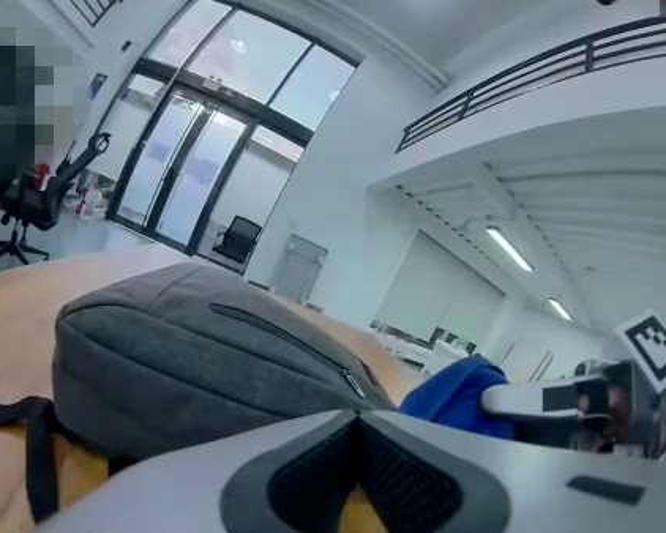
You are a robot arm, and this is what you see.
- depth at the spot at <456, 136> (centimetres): 209
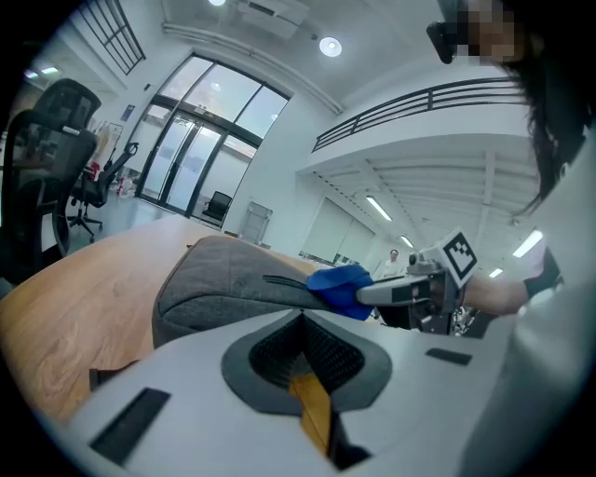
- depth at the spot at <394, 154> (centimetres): 152
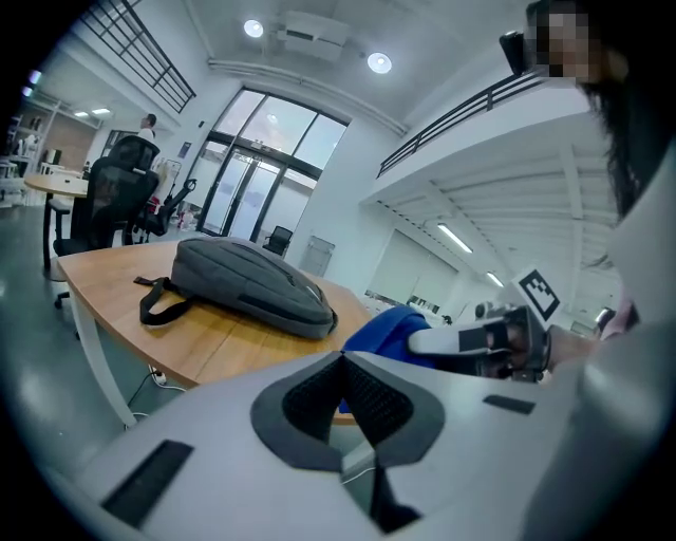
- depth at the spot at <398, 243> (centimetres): 459
